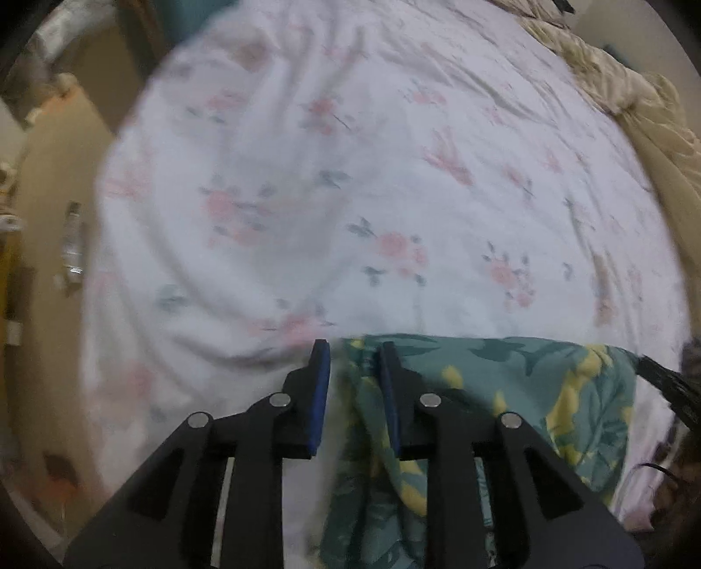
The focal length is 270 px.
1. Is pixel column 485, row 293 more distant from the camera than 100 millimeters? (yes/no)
Yes
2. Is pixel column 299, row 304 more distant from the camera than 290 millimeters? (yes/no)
No
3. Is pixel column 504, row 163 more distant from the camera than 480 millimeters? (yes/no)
No
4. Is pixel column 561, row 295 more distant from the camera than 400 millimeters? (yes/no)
No
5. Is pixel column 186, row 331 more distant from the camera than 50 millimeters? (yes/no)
Yes
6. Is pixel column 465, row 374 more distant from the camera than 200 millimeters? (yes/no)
No
